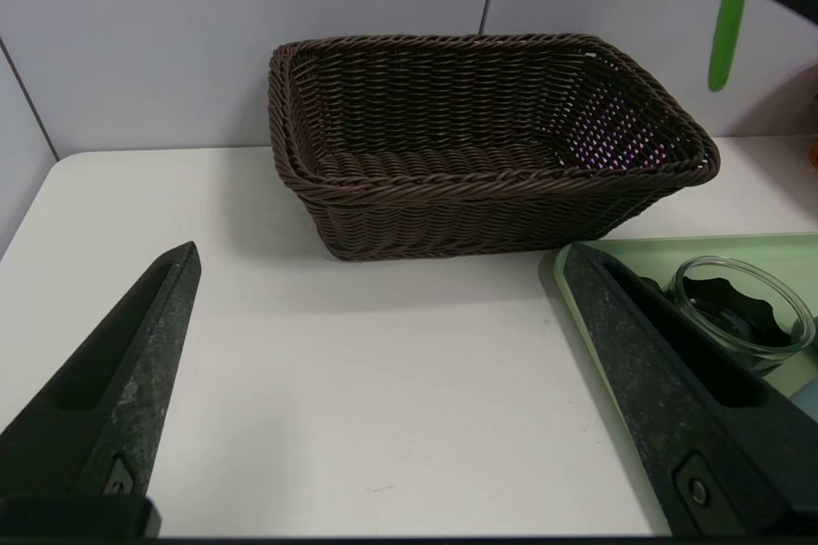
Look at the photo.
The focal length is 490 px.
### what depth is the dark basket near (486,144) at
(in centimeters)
Approximately 47.7 centimeters

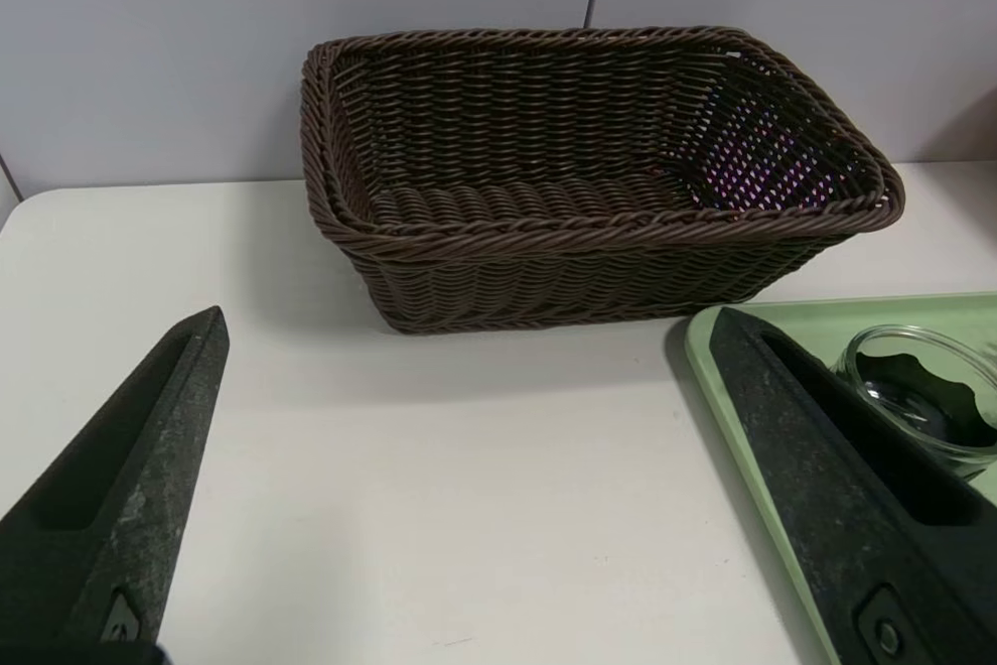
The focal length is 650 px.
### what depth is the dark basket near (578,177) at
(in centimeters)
Approximately 47.2 centimeters

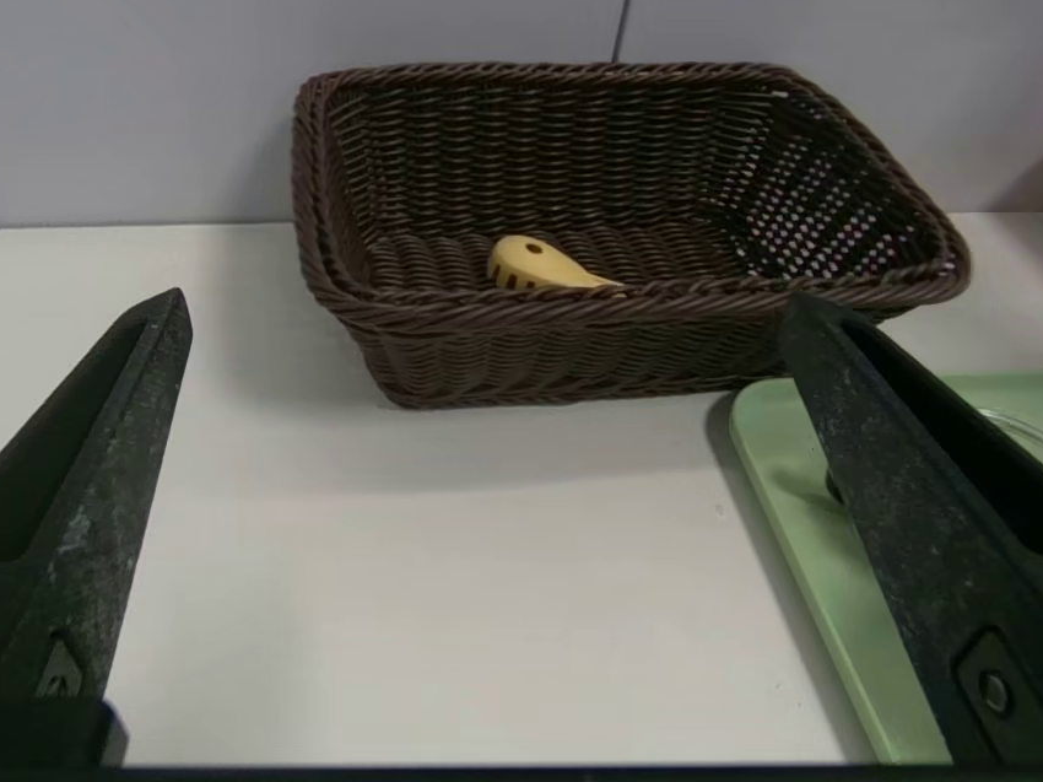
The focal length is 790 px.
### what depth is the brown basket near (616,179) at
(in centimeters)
Approximately 48.6 centimeters

